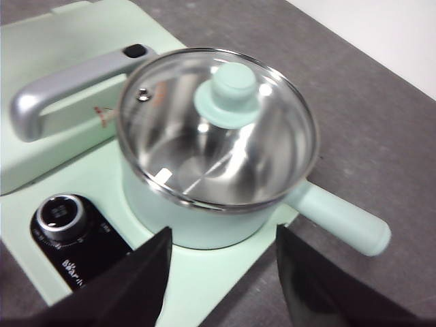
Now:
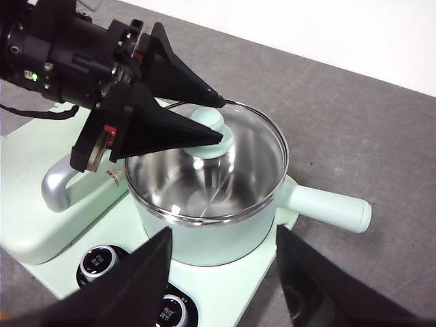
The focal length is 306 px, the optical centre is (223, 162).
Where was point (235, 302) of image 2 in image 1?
[207, 296]
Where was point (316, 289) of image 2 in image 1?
on the gripper
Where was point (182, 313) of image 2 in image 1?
hidden
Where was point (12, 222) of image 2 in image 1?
out of view
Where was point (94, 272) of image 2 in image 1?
[52, 224]
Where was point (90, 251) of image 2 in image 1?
[52, 198]
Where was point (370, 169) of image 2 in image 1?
[381, 181]
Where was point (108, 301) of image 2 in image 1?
on the gripper
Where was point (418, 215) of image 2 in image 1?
[418, 242]
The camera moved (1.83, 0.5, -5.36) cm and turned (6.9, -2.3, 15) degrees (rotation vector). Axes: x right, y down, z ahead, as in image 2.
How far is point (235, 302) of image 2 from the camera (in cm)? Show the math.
Same point in image 1: (207, 296)
Lens distortion: small
Corrected for the turn = (207, 296) rotated by (-6.9, 2.3, -15) degrees = (261, 340)
Disparity in y = 340 - 302 = 38 px
Pixels from centre = 340 - 162 = 178 px
Depth = (focal length * move down - pixels from centre * move ahead) / disparity = (306 * 0.5 - 178 * (-5.36)) / 38 = (153 - (-954.08)) / 38 = 1107.08 / 38 = 29.1 cm
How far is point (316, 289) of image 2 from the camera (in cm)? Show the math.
Same point in image 1: it moves with the camera, so can't triangulate
Estimated depth ≈ 8.1 cm
